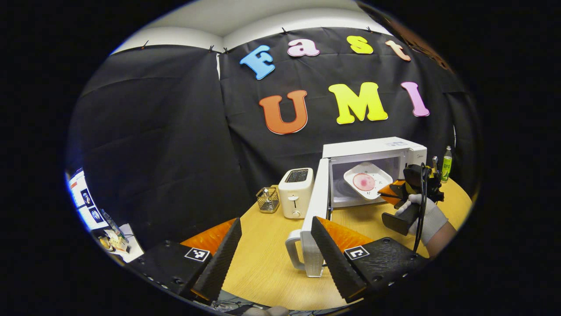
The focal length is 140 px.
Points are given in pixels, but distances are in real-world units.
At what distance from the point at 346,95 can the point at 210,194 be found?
3.540ft

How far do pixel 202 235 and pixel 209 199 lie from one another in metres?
0.79

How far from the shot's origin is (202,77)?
27.23 inches

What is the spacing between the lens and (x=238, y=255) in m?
0.32

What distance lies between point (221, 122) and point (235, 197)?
58.0cm

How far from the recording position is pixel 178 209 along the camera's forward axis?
59.5cm

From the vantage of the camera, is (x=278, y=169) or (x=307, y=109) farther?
(x=278, y=169)

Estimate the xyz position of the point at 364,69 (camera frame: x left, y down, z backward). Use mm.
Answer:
(-562, -680, -601)

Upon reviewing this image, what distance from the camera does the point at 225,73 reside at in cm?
81.1

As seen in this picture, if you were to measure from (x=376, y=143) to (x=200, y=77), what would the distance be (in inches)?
44.03

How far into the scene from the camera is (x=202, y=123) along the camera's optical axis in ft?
2.42

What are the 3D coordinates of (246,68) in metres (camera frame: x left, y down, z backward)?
(0.241, -0.766, -0.800)

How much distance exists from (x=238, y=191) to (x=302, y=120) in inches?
26.75

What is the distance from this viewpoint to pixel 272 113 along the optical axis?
0.83m

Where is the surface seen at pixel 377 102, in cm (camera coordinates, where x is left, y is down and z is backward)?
(-61.4, -41.1, -64.2)

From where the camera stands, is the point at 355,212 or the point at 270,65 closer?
the point at 355,212

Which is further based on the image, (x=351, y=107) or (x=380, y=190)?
(x=351, y=107)

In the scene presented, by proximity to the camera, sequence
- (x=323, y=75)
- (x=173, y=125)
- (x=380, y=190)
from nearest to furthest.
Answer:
1. (x=380, y=190)
2. (x=173, y=125)
3. (x=323, y=75)

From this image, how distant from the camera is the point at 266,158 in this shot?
0.90 metres

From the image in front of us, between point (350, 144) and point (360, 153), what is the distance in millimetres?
199

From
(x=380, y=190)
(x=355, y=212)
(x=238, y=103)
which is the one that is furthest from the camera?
(x=238, y=103)

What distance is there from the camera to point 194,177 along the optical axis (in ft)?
2.29

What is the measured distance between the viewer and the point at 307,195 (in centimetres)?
45.9
